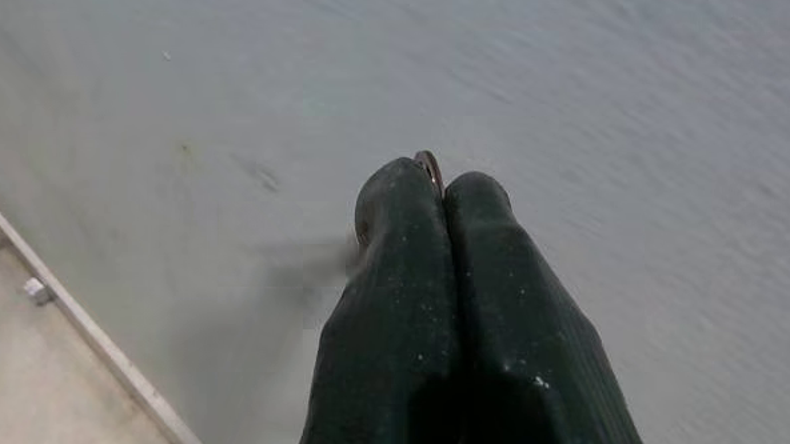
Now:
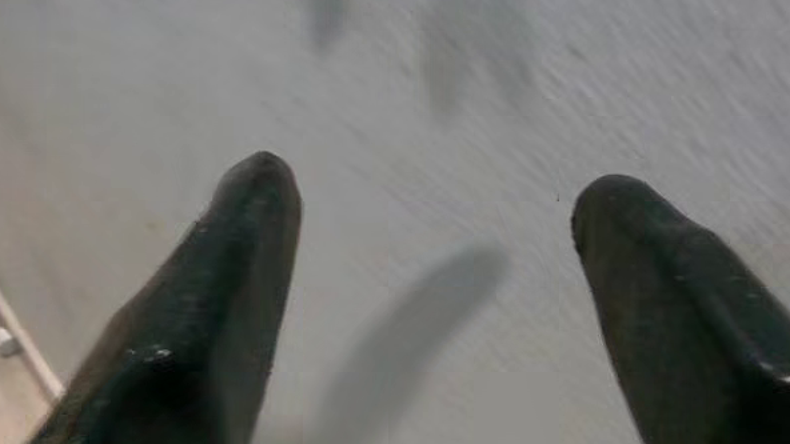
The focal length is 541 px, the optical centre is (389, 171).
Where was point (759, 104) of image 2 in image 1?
out of view
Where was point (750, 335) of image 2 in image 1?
on the gripper
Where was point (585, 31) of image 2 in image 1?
out of view
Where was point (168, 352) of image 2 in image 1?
on the gripper
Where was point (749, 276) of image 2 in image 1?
on the gripper
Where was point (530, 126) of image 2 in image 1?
out of view
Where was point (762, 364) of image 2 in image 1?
on the gripper
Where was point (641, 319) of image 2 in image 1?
on the gripper
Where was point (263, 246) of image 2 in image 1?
on the gripper
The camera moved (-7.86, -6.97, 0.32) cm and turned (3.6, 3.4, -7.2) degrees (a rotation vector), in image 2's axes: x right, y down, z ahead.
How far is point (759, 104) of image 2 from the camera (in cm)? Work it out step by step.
Match in image 1: out of view, so can't triangulate
Estimated depth ~ 10.5 cm
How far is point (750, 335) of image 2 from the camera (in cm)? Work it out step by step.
Match in image 1: it moves with the camera, so can't triangulate
Estimated depth ~ 6.0 cm
